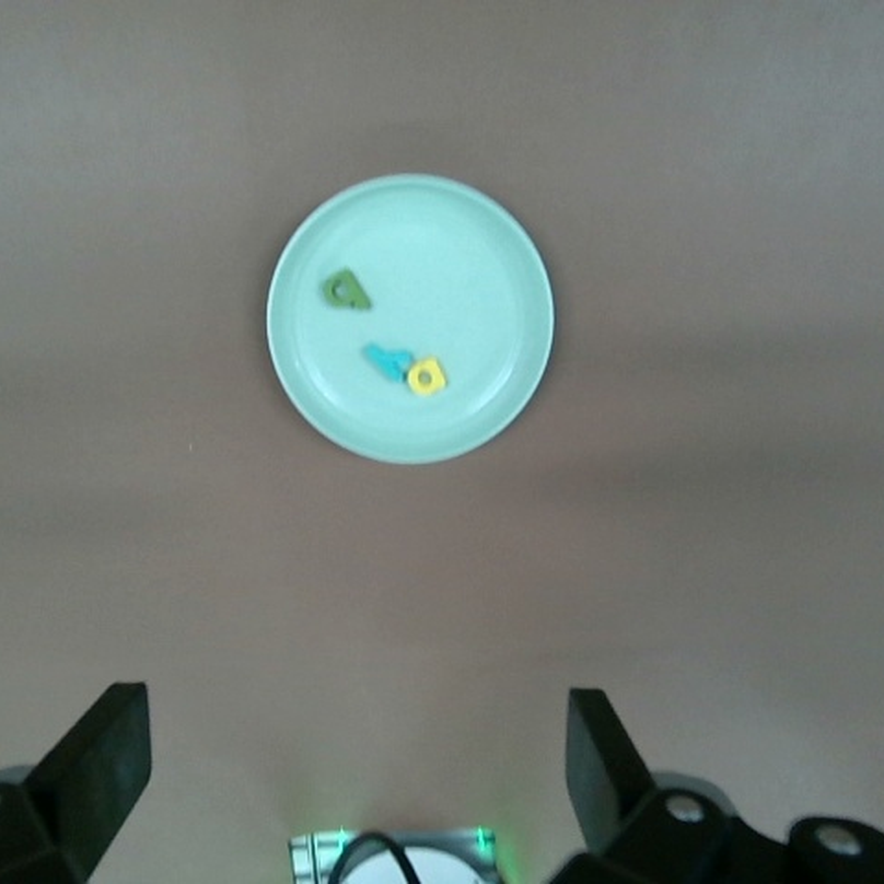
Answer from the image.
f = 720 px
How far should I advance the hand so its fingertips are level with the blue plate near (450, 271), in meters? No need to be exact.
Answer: 0.35 m
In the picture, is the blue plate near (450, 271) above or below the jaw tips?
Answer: above
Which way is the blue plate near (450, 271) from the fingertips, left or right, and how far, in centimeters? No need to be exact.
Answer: right by 4 cm
